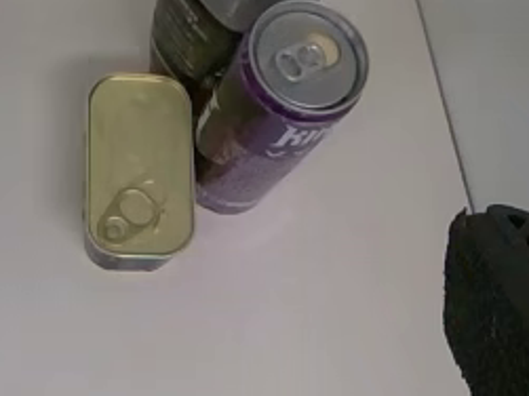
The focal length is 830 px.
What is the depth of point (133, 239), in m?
0.420
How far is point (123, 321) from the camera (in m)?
0.452
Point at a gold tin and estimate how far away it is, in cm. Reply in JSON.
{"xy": [142, 144], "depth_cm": 43.6}
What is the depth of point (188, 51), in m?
0.427
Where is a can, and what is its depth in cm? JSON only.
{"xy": [296, 76], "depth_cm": 35.1}
